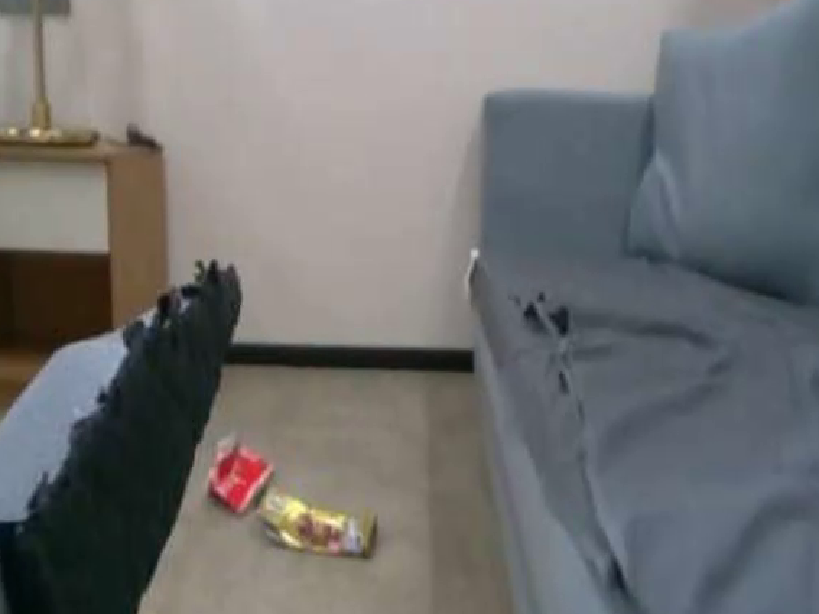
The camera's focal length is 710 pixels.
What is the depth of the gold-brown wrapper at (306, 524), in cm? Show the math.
Physical size ≈ 19.6 cm
Edges: (259, 512), (372, 542)
Apparent size = √((372 − 259)² + (542 − 512)²) = 117 px
Depth = focal length × physical size ÷ apparent size = 710 × 19.6 ÷ 117 = 118.9 cm
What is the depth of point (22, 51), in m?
1.779
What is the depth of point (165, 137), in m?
1.841
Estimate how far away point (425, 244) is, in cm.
192.8
